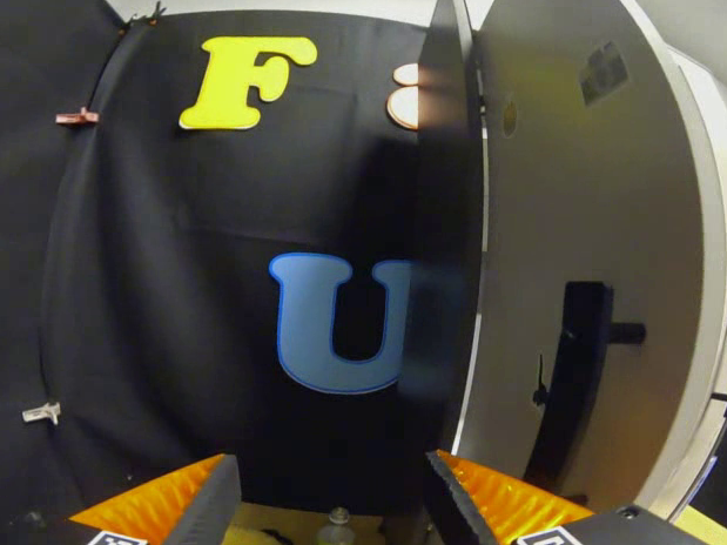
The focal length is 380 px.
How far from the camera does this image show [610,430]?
150mm

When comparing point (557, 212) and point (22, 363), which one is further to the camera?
point (22, 363)

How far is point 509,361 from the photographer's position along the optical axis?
0.31 metres

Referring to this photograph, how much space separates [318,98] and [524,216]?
62.0 centimetres

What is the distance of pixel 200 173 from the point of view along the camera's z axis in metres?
0.68

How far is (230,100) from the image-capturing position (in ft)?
2.29

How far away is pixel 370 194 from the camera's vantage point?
73.4 cm

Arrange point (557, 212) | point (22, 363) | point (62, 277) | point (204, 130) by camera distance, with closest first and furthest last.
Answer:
1. point (557, 212)
2. point (22, 363)
3. point (62, 277)
4. point (204, 130)

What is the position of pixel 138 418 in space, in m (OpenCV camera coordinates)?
(-0.456, 0.343, 0.615)

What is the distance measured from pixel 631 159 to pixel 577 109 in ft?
0.25

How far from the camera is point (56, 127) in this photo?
0.52 meters

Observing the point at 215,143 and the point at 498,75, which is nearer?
the point at 498,75

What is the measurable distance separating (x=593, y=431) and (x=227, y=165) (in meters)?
0.75

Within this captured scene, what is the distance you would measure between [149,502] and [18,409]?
0.69 meters

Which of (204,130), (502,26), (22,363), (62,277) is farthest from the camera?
(204,130)

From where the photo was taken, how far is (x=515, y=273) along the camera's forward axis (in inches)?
12.55

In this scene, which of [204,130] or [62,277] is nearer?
[62,277]

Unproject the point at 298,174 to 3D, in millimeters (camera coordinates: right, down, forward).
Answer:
(-126, -222, 716)

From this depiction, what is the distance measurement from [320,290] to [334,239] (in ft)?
0.38

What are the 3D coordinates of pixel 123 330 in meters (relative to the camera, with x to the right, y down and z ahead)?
(-0.470, 0.129, 0.624)

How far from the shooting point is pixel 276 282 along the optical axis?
0.69 meters

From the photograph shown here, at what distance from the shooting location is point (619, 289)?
6.84 inches

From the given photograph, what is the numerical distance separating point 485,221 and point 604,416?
0.28 m
